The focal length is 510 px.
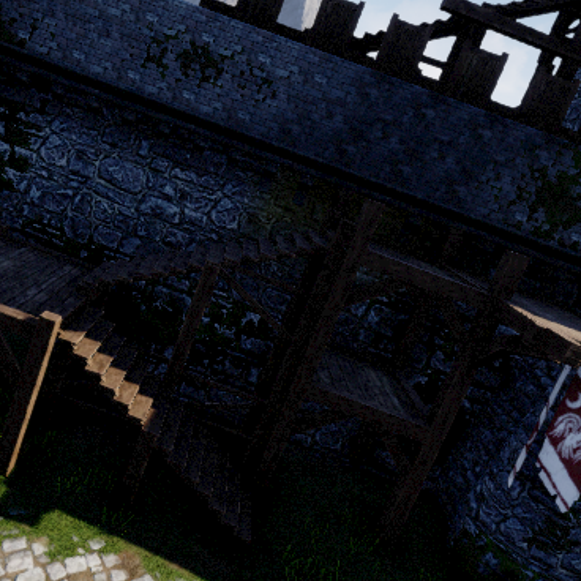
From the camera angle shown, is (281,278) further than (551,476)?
Yes

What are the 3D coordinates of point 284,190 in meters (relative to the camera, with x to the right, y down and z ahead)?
(-0.21, -2.78, 13.49)

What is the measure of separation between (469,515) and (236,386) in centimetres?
634

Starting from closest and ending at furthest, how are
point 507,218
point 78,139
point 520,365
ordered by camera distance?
point 78,139
point 507,218
point 520,365

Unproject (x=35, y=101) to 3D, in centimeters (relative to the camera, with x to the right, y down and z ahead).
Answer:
(-688, -509, 1221)

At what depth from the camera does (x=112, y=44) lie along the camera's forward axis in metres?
11.5

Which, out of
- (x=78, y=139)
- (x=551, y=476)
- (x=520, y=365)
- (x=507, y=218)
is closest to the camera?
(x=551, y=476)

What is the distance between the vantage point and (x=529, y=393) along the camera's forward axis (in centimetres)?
1416

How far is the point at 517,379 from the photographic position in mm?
14970

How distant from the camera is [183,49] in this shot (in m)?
11.7

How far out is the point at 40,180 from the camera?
1283 centimetres

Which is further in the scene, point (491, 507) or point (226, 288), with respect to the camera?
point (226, 288)

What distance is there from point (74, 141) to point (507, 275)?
10.9 meters

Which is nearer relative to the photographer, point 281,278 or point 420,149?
point 420,149

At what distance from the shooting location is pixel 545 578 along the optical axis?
12200 mm

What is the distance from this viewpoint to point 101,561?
8.64 meters

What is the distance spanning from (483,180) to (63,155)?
1104 cm

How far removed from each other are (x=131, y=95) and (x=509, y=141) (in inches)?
377

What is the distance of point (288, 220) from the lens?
1373 centimetres

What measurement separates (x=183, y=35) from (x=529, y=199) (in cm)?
968

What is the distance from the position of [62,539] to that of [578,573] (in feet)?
34.0

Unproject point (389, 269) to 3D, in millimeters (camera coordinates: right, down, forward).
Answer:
(1896, -524, 10592)

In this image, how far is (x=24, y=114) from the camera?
1228 cm
